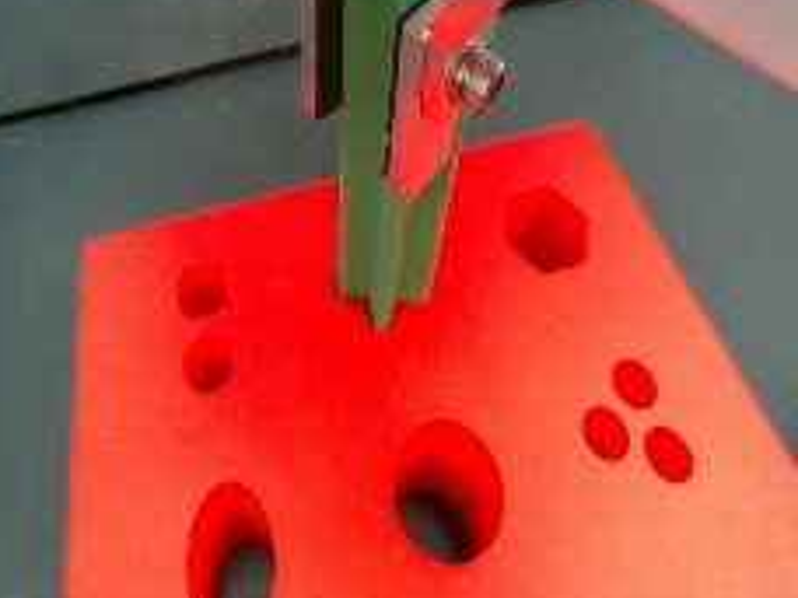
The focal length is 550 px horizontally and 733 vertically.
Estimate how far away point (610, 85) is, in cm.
34.6
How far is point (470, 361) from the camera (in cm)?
19.2
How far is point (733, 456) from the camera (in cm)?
17.4
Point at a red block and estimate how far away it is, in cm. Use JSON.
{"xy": [628, 505], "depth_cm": 16.7}
